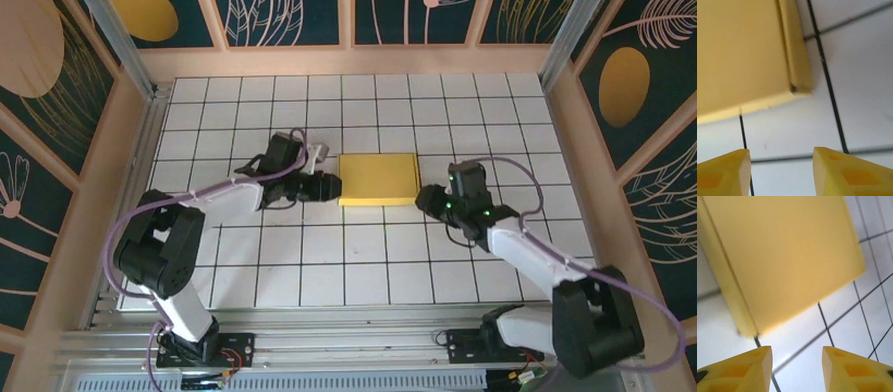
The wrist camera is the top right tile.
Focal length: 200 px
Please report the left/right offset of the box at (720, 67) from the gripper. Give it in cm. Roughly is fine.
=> Left 5 cm.
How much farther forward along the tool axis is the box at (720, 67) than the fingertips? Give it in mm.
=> 108 mm.
